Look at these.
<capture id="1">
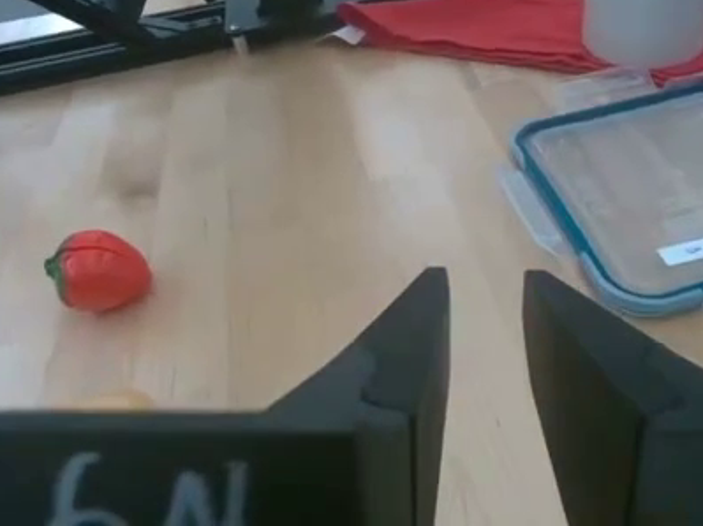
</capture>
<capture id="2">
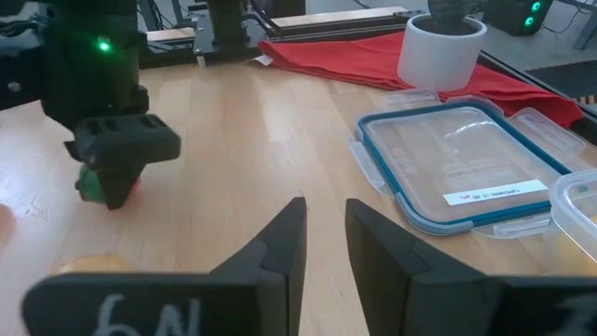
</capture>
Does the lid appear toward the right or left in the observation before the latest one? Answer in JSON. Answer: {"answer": "right"}
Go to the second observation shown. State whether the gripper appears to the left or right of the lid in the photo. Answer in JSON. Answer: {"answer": "left"}
